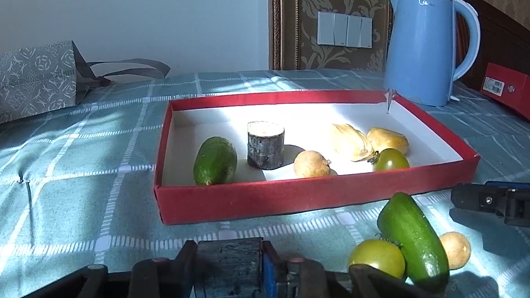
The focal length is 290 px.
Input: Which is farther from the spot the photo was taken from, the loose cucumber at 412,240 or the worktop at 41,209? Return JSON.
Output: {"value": "worktop"}
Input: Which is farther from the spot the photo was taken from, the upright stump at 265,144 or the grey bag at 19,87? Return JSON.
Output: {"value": "grey bag"}
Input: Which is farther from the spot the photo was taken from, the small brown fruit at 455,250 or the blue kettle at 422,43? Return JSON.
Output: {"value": "blue kettle"}
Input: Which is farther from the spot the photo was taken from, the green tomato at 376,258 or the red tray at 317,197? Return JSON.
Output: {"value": "red tray"}
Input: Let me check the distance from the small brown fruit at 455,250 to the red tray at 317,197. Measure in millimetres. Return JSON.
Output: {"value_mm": 108}
